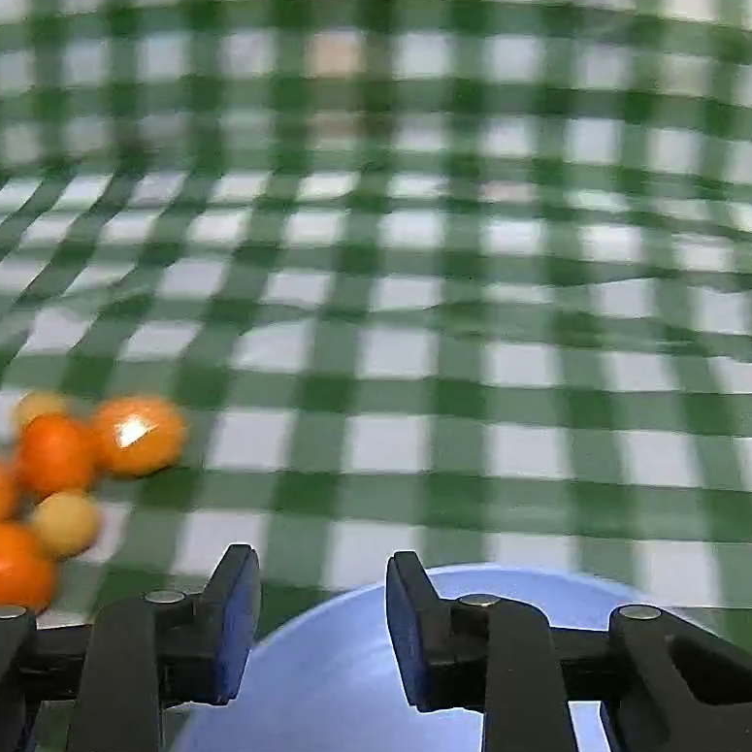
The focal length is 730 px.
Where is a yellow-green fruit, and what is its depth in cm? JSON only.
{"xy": [68, 518], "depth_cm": 26.9}
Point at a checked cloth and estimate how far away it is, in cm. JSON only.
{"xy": [597, 159], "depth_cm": 46.7}
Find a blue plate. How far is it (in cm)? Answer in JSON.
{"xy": [321, 698], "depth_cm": 21.2}
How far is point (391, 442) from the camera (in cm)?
30.5
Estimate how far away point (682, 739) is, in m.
0.058
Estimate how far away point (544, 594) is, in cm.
22.4
